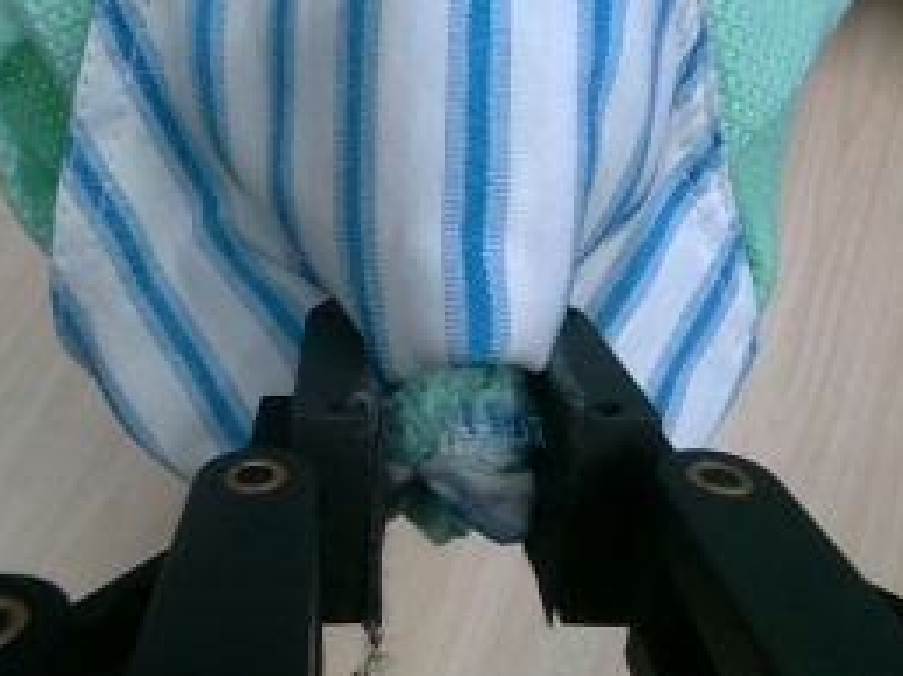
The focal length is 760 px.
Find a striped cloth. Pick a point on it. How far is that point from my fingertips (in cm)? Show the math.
Where the fingertips would meet: pixel (439, 359), depth ≈ 11.4 cm
Striped cloth: pixel (397, 117), depth ≈ 7.9 cm
Ahead = object depth - fingertip depth = 7.9 - 11.4 = -3.5 cm
Right of the fingertips ≈ -0.7 cm
Down from the fingertips ≈ -2.7 cm
Total distance = √(ahead² + right² + down²) = √((-3.5)² + (-0.7)² + (-2.7)²) = 4.5 cm
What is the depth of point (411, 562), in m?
0.231
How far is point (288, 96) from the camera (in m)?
0.086
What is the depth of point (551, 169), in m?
0.080
